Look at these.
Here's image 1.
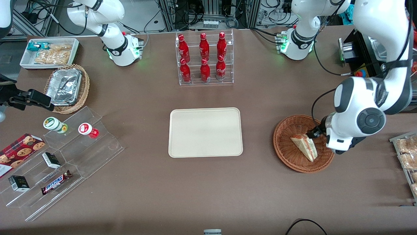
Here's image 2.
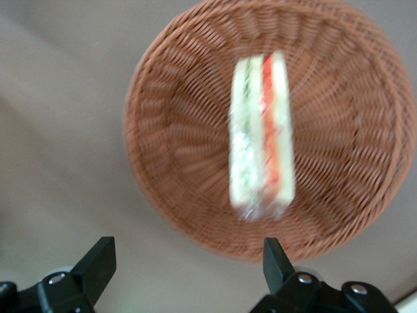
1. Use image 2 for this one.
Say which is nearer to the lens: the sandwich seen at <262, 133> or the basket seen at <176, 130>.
The sandwich, it seems.
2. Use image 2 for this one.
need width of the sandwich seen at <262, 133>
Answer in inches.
Best guess: 2.1 in.
